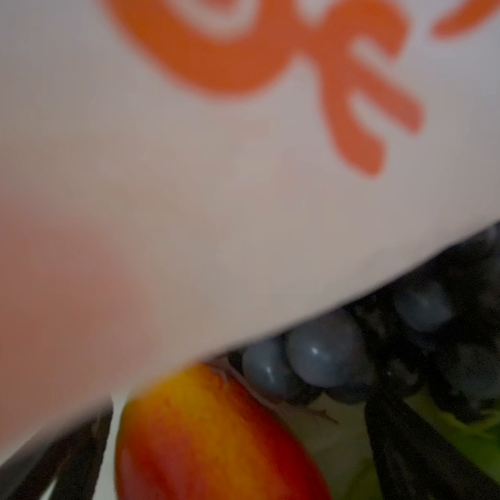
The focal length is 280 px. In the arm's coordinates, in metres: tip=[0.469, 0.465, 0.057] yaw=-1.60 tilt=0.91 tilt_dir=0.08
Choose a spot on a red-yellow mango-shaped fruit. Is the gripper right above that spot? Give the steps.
Red-yellow mango-shaped fruit: at (210, 446)
Where the gripper would land: (240, 404)
Offset right in the image ≈ -0.005 m
Offset up in the image ≈ -0.008 m
Image right, in the arm's axes = (cos(yaw), sin(yaw)) = (cos(-1.60), sin(-1.60)) = (-0.029, -1.000)
Image up, in the arm's axes = (-sin(yaw), cos(yaw)) = (1.000, -0.029)
Move = offset right × image right + offset up × image up = -0.005 × (-0.029, -1.000) + (-0.008) × (1.000, -0.029) = (-0.008, 0.005) m
Target = tip + move = (0.469, 0.465) + (-0.008, 0.005) = (0.461, 0.470) m
Distance to move = √((-0.008)² + 0.005²) = 0.009 m
Lined up (within 0.02 m)? 0.009 < 0.02, so yes
